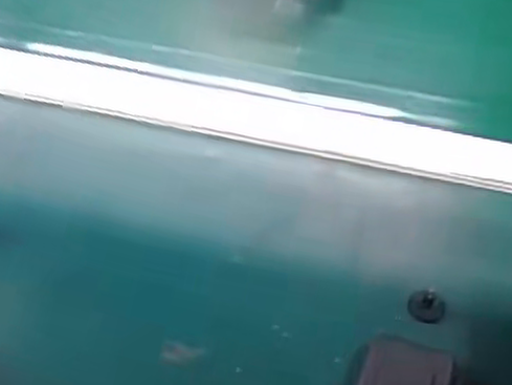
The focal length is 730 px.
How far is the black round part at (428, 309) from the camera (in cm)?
43.3
